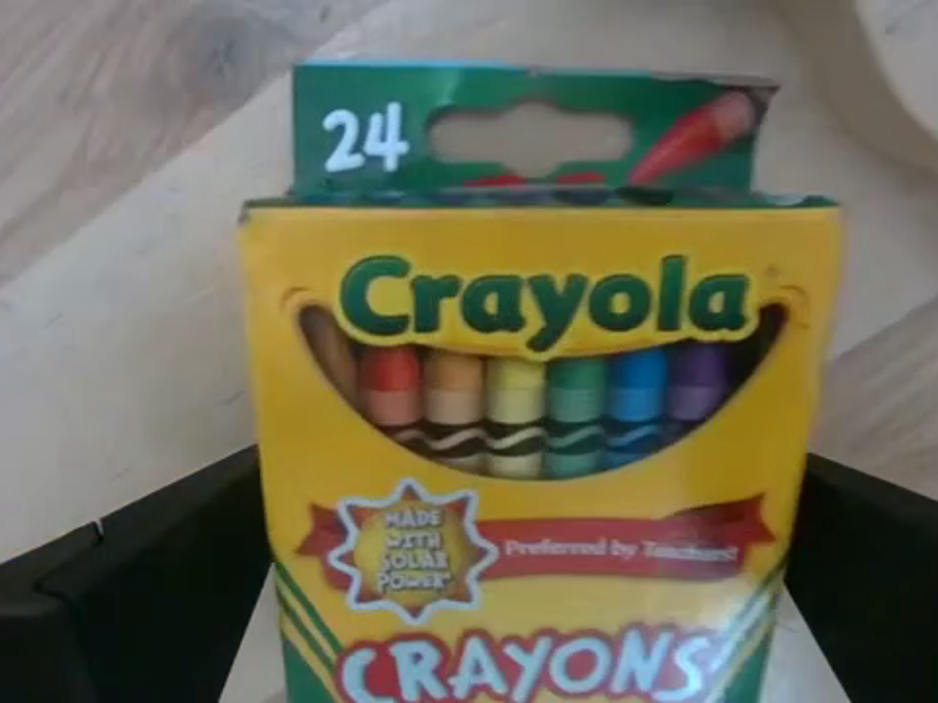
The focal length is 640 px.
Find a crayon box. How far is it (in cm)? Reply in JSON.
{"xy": [538, 338], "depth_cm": 7.1}
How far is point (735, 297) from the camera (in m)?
0.071
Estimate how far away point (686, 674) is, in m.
0.082
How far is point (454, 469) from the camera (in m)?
0.075
